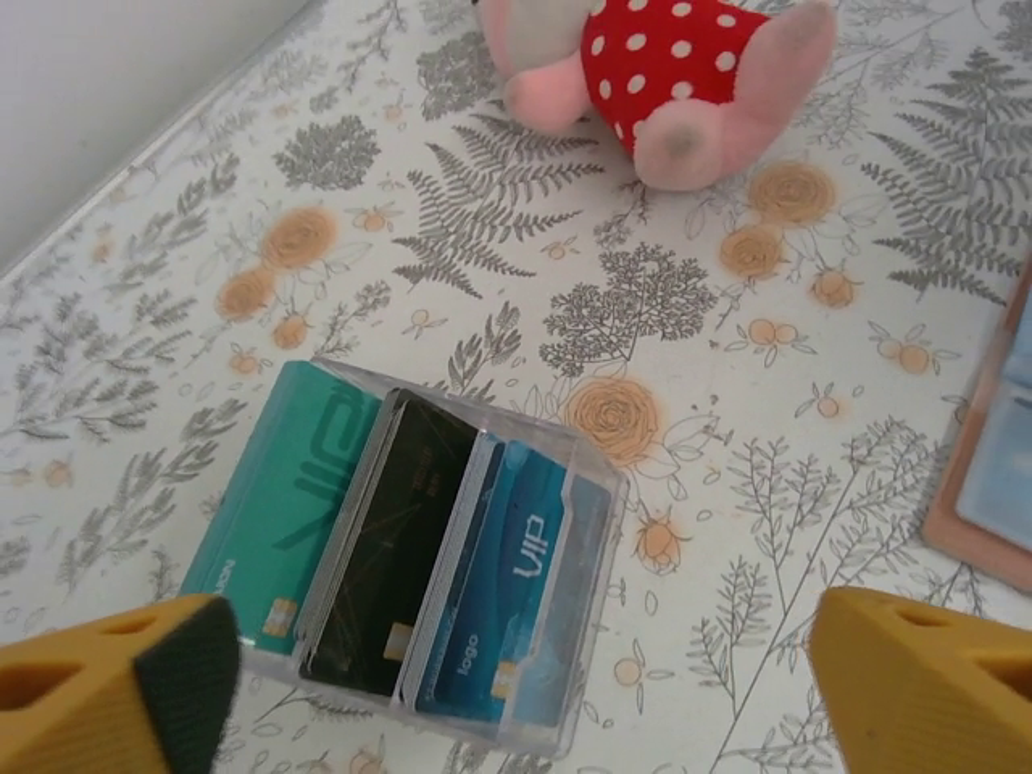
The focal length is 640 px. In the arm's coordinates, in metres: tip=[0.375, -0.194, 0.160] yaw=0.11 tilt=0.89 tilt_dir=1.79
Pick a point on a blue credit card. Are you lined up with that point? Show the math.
Blue credit card: pixel (489, 640)
Spot straight below the gripper: (581, 660)
Offset right in the image ~ -0.027 m
Offset up in the image ~ 0.005 m
Image right, in the arm's axes = (cos(yaw), sin(yaw)) = (cos(0.11), sin(0.11)) = (0.994, 0.110)
Image up, in the arm's axes = (-sin(yaw), cos(yaw)) = (-0.110, 0.994)
Move = offset right * image right + offset up * image up = -0.027 * (0.994, 0.110) + 0.005 * (-0.110, 0.994) = (-0.027, 0.002) m
Target = tip + move = (0.375, -0.194) + (-0.027, 0.002) = (0.348, -0.192) m
Length of the move = sqrt((-0.027)**2 + 0.002**2) = 0.027 m
Lined up (within 0.02 m)? 0.027 >= 0.02, so no
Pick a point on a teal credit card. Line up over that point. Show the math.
Teal credit card: pixel (263, 544)
Spot straight below the gripper: (581, 660)
Offset right in the image ~ -0.095 m
Offset up in the image ~ 0.033 m
Image right, in the arm's axes = (cos(yaw), sin(yaw)) = (cos(0.11), sin(0.11)) = (0.994, 0.110)
Image up, in the arm's axes = (-sin(yaw), cos(yaw)) = (-0.110, 0.994)
Move = offset right * image right + offset up * image up = -0.095 * (0.994, 0.110) + 0.033 * (-0.110, 0.994) = (-0.098, 0.022) m
Target = tip + move = (0.375, -0.194) + (-0.098, 0.022) = (0.277, -0.172) m
Length of the move = sqrt((-0.098)**2 + 0.022**2) = 0.100 m
Lined up before the move (within 0.02 m)? 0.100 >= 0.02, so no
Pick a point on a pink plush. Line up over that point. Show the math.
Pink plush: pixel (697, 81)
Spot straight below the gripper: (581, 660)
Offset right in the image ~ 0.065 m
Offset up in the image ~ 0.224 m
Image right, in the arm's axes = (cos(yaw), sin(yaw)) = (cos(0.11), sin(0.11)) = (0.994, 0.110)
Image up, in the arm's axes = (-sin(yaw), cos(yaw)) = (-0.110, 0.994)
Move = offset right * image right + offset up * image up = 0.065 * (0.994, 0.110) + 0.224 * (-0.110, 0.994) = (0.040, 0.230) m
Target = tip + move = (0.375, -0.194) + (0.040, 0.230) = (0.415, 0.036) m
Length of the move = sqrt(0.040**2 + 0.230**2) = 0.233 m
Lined up before the move (within 0.02 m)? 0.233 >= 0.02, so no
